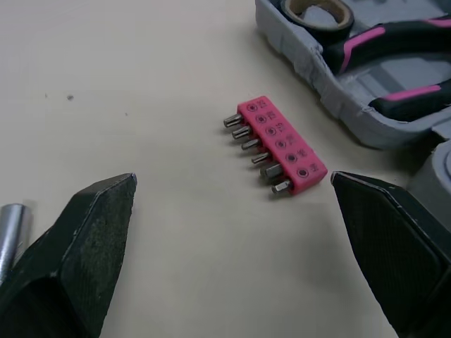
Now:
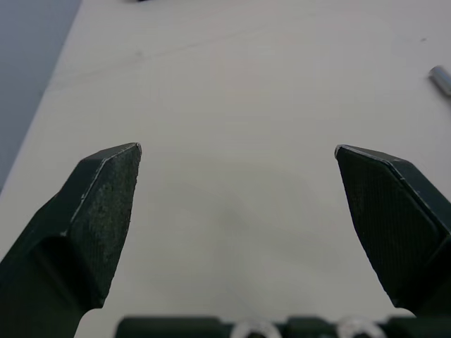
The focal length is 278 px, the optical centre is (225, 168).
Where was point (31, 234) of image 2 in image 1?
on the gripper
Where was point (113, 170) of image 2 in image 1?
on the gripper
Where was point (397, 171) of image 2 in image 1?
on the gripper
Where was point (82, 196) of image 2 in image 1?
on the gripper
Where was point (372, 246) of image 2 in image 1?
on the gripper
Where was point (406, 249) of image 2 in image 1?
on the gripper
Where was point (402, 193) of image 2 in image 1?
on the gripper
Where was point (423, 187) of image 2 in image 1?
on the gripper
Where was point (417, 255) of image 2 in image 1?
on the gripper
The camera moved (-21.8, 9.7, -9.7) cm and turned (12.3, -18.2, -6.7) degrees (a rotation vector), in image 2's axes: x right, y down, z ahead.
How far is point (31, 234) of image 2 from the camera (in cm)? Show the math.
Match in image 1: it moves with the camera, so can't triangulate
Estimated depth ≈ 5.5 cm
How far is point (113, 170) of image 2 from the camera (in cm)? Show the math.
Match in image 1: it moves with the camera, so can't triangulate
Estimated depth ≈ 7.3 cm
